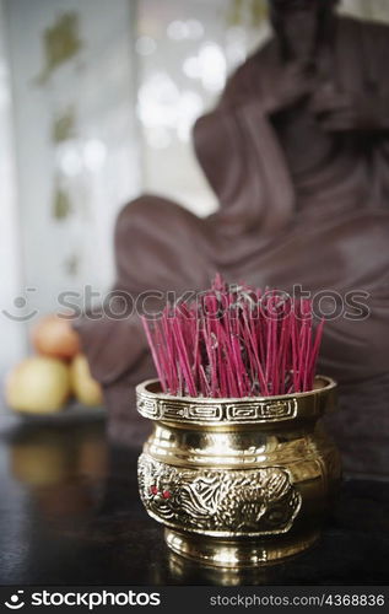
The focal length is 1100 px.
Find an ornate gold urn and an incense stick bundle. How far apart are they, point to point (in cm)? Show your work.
Ornate gold urn: pixel (237, 472), depth ≈ 71.0 cm
Incense stick bundle: pixel (236, 344), depth ≈ 72.0 cm
Offset across the image ≈ 8.2 cm
Depth offset = 72.0 - 71.0 = 1.0 cm
Straight-line distance = √(offset across the image² + depth offset²) = √(8.2² + 1.0²) = 8.3 cm
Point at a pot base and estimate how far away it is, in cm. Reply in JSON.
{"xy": [237, 549], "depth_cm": 72.1}
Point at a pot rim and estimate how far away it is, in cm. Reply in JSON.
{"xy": [234, 404], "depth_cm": 70.1}
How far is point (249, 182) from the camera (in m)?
1.086
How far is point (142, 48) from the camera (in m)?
1.657
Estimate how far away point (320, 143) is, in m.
1.131
